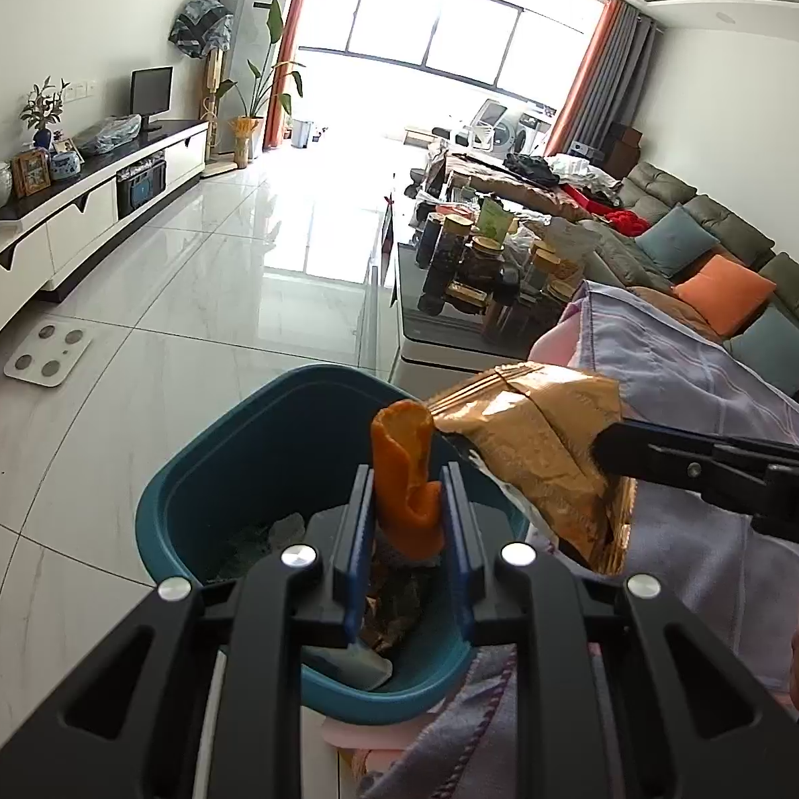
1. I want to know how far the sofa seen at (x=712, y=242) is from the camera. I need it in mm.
Around 1667 millimetres.
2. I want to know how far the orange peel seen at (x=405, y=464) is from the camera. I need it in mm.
Around 111 millimetres.
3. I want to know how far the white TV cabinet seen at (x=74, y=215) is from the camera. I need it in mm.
Around 1089 millimetres.
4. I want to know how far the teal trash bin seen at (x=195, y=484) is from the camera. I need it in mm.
Around 215 millimetres.
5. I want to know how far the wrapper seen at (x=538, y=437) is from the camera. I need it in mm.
Around 152 millimetres.
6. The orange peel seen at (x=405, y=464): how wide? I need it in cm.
Around 1.6 centimetres.
